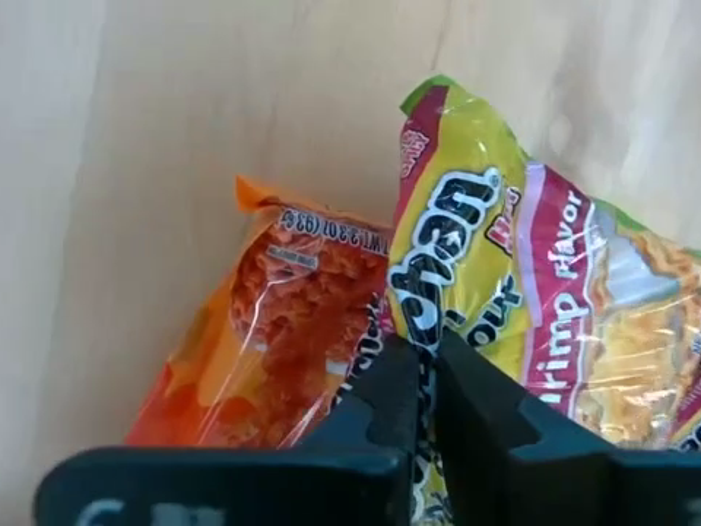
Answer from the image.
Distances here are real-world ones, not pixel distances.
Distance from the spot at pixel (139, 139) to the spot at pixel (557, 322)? 4.7 in
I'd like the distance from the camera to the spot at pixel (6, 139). 4.7 in
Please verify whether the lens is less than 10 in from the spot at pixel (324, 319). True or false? true
